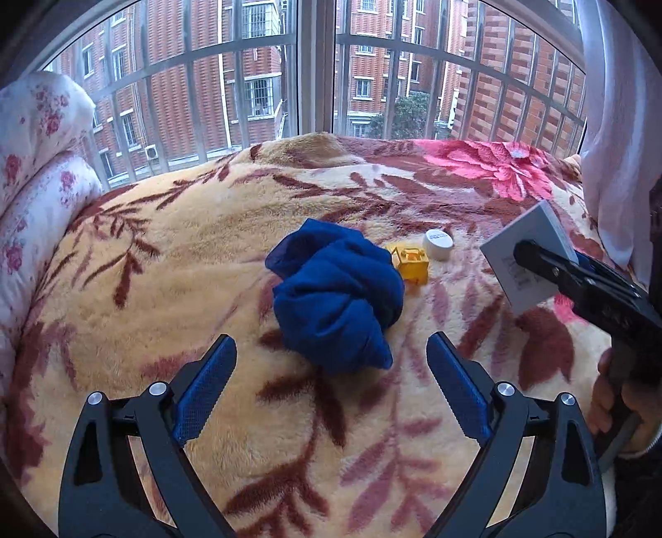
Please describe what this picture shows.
A crumpled blue cloth, a small yellow object and a white round object rest on a plush flowered blanket before a barred window, while black gripper jaws are visible in the foreground and another gripping tool at the right holds a white box.
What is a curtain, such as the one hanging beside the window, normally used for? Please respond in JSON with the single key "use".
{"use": "covering a window to block light and provide privacy"}
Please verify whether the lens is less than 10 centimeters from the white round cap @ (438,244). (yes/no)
no
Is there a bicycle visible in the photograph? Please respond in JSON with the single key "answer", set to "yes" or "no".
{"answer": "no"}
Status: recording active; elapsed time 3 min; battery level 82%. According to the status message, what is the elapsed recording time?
3 minutes
